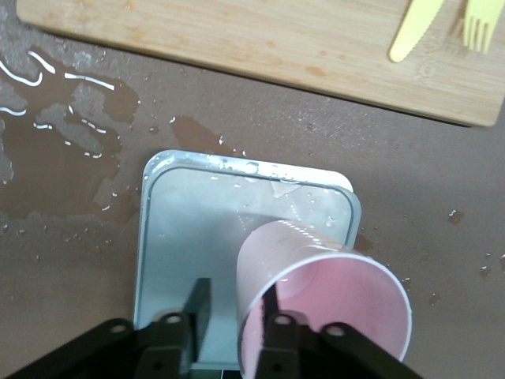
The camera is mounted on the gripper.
From where this photo was taken, how far away is the cup at 320,303? -> About 7.6 inches.
Looking at the image, does the cup at 320,303 sit to the right of the end effector? -> Yep.
